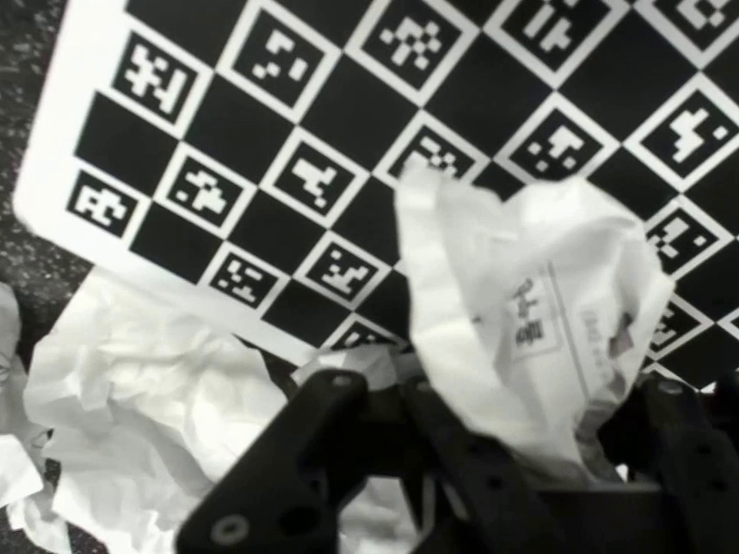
<question>Find the real distance, not the image one, between the checkered board near (x=366, y=92) and the point at (x=481, y=181).</question>
<answer>35 millimetres.</answer>
<question>Checking: how far is the checkered board near (x=366, y=92) from my camera right now?</question>
<answer>127 millimetres.</answer>
<question>Am I right that the point at (x=305, y=39) is closer to the camera than the point at (x=98, y=488), or not? Answer yes or no.</question>
<answer>Yes.</answer>
<question>How much distance separates the camera from the point at (x=183, y=407)?</question>
<answer>200 millimetres.</answer>
<question>Which has the larger depth value, the point at (x=481, y=181) or the point at (x=7, y=428)?</question>
<answer>The point at (x=7, y=428).</answer>
<question>i need the depth for the point at (x=205, y=302)</question>
<answer>172 millimetres.</answer>
<question>What distance separates the point at (x=154, y=327) from the camera?</question>
<answer>190 millimetres.</answer>
